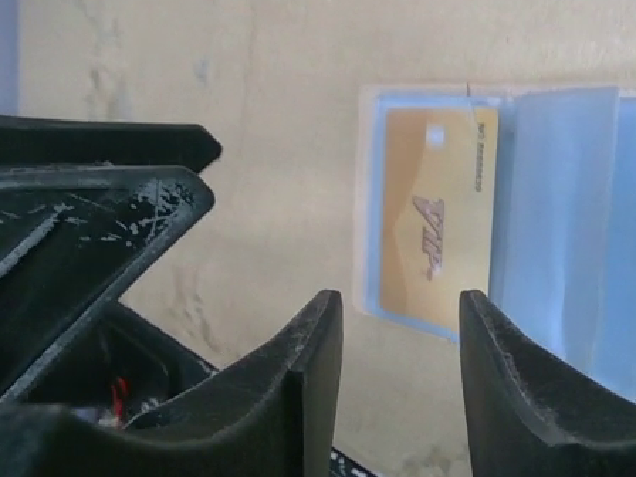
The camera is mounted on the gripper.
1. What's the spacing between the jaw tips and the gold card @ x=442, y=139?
10.4 cm
